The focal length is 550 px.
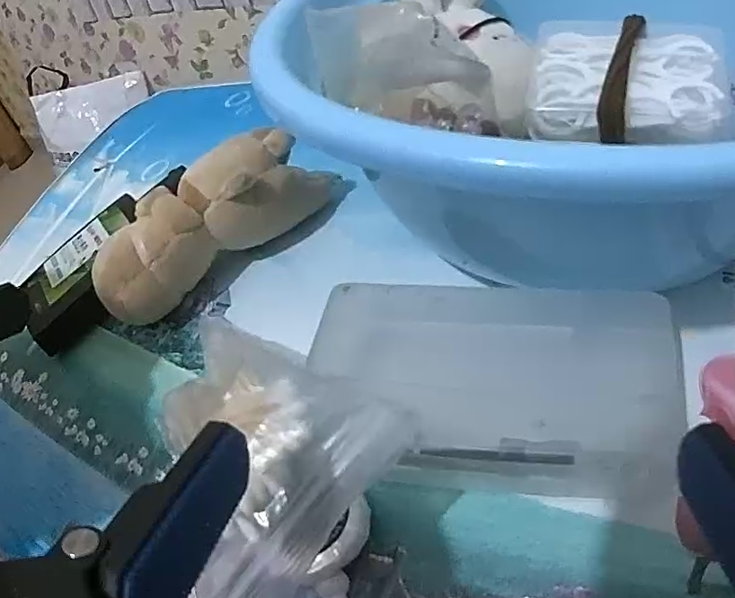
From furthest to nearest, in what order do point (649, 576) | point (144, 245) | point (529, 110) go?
point (144, 245) > point (529, 110) > point (649, 576)

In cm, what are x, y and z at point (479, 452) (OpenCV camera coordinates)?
(2.9, 4.1, 14.0)

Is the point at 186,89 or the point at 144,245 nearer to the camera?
the point at 144,245

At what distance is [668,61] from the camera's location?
171 mm

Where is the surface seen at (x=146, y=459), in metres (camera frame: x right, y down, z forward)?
(-0.090, 0.064, 0.202)

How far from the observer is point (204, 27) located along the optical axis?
92.6cm

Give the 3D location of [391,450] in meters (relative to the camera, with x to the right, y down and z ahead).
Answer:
(0.005, 0.038, 0.137)

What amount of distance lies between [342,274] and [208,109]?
0.730 feet

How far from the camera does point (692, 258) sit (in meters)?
0.15

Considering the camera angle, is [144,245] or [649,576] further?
[144,245]

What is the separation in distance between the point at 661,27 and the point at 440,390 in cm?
16.9

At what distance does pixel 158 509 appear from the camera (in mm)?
80

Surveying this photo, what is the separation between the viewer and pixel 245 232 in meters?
0.24

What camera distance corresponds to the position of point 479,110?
17.4cm

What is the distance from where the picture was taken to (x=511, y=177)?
107 mm

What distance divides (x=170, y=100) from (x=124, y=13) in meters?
0.82

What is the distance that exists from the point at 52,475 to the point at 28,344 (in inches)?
3.69

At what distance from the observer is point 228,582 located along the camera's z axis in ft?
0.44

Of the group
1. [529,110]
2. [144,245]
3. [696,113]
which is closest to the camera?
[696,113]

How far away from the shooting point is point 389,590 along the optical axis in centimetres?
14.9

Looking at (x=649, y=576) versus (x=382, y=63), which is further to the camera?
(x=382, y=63)

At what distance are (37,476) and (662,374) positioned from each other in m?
0.25

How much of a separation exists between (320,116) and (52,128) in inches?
52.64
